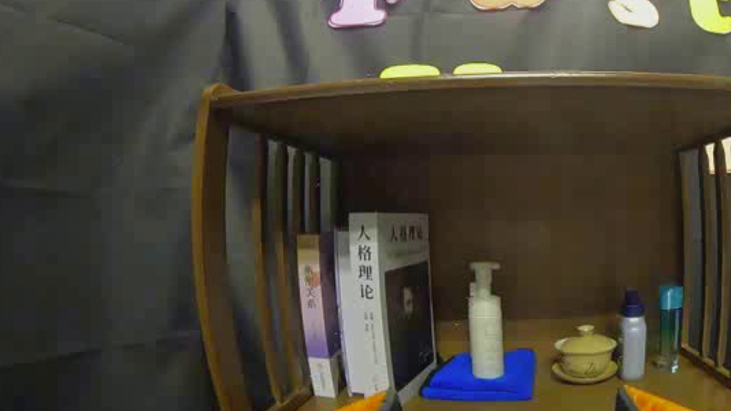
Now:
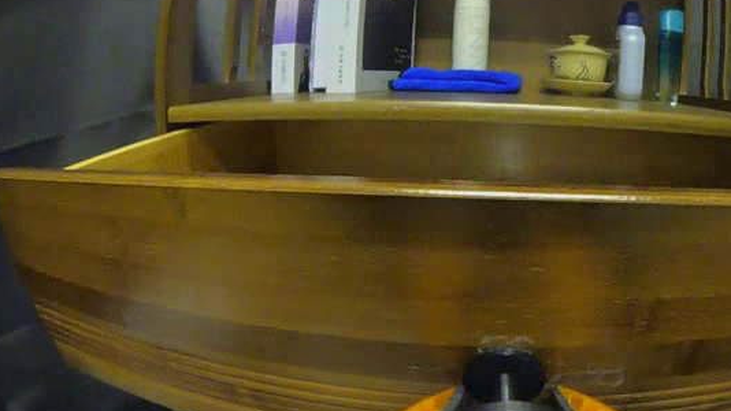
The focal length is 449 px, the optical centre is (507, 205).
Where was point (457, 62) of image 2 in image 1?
[477, 362]
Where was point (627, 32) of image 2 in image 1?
[630, 324]
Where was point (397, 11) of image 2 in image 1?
[416, 322]
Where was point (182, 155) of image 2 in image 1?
out of view
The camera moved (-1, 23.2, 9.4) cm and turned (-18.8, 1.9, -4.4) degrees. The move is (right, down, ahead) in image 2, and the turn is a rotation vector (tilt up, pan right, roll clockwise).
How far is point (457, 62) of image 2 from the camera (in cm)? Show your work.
Match in image 1: (477, 362)
Lens distortion: too large to triangulate
Estimated depth: about 50.6 cm
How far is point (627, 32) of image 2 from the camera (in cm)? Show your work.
Match in image 1: (630, 324)
Lens distortion: too large to triangulate
Estimated depth: about 48.2 cm
